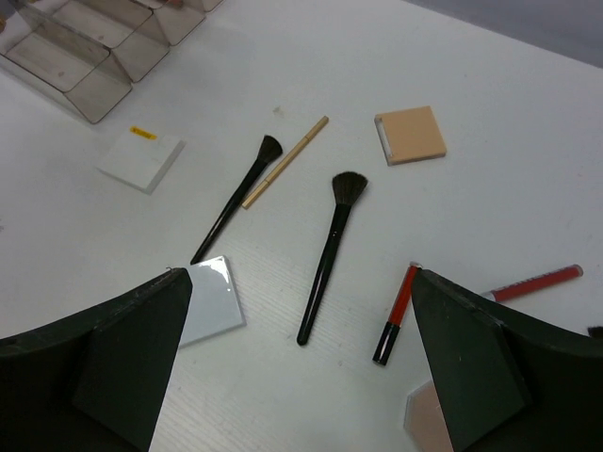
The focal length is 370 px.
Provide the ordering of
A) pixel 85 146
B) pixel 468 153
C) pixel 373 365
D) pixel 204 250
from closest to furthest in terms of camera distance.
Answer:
pixel 373 365 → pixel 204 250 → pixel 468 153 → pixel 85 146

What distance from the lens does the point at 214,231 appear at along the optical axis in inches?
15.63

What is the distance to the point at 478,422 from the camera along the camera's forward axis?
0.304 ft

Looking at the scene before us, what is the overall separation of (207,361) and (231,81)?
1.141 feet

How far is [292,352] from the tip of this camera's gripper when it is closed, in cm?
22.3

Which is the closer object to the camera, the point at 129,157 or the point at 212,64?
the point at 129,157

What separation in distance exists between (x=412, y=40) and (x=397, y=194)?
0.777ft

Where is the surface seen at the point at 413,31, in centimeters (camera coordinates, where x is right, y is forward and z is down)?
(15.7, 50.3, -26.4)

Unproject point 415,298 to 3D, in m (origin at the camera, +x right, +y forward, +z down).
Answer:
(0.045, 0.144, 0.029)

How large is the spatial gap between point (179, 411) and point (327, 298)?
0.171 m

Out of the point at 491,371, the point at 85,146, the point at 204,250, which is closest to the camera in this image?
the point at 491,371

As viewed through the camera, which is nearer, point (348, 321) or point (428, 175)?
point (348, 321)

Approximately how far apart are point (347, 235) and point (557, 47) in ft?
1.316

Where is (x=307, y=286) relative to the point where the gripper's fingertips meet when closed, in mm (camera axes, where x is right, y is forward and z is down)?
(9, 224, 41)

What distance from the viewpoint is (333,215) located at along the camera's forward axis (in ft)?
1.320

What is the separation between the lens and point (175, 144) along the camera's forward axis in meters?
0.441

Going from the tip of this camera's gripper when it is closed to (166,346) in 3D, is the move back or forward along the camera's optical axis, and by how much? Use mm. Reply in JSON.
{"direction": "back", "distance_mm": 25}

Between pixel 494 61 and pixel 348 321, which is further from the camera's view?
pixel 494 61

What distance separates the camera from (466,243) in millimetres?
379

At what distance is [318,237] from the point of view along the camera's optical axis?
39.3 centimetres

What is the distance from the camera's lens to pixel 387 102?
458 millimetres

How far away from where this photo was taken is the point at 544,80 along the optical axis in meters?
0.455

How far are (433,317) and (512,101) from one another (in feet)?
1.403

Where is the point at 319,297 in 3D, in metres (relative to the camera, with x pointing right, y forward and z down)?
(0.021, 0.359, 0.070)

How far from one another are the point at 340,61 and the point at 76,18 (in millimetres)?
413

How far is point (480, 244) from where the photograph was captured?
378 mm

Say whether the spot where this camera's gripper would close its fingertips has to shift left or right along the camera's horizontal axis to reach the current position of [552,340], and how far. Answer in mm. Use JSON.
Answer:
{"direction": "right", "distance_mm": 52}
